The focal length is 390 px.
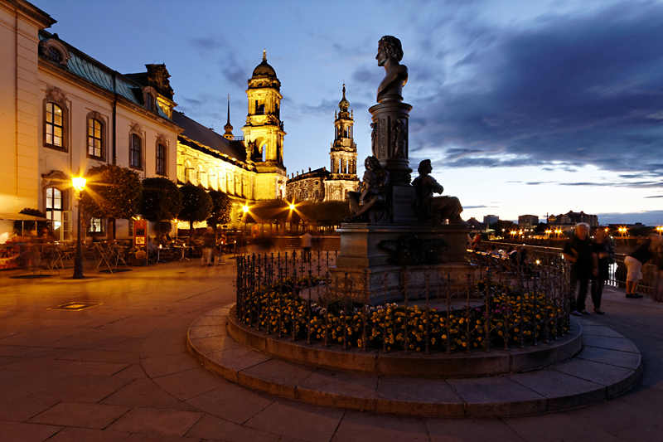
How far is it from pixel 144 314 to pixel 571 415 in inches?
287

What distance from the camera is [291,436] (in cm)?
324

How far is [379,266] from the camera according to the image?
22.4 feet

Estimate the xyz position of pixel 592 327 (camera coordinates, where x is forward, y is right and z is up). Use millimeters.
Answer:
(6102, 4135, -1691)

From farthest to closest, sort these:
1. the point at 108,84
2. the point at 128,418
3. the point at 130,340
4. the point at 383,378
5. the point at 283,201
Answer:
the point at 283,201 > the point at 108,84 > the point at 130,340 > the point at 383,378 > the point at 128,418

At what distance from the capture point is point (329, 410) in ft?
12.2

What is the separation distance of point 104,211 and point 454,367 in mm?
20815

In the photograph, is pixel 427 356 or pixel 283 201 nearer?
pixel 427 356

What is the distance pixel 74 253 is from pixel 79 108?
1079 centimetres

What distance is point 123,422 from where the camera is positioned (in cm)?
349

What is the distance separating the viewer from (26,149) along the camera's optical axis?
63.1 feet

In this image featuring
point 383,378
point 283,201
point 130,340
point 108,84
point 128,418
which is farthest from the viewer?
point 283,201

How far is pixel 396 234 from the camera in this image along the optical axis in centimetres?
723

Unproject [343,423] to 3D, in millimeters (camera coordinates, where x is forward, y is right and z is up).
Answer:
(3477, 108, -1822)

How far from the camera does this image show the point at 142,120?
30938 mm

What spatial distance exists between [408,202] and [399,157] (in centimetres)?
98

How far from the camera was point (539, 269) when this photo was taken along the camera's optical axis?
670cm

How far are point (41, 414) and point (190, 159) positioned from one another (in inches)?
2075

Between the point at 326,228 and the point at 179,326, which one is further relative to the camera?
the point at 326,228

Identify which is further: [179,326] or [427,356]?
[179,326]

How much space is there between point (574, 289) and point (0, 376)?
9.47 metres

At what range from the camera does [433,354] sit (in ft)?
14.3

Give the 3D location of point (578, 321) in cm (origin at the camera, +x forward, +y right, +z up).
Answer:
(654, 418, -170)
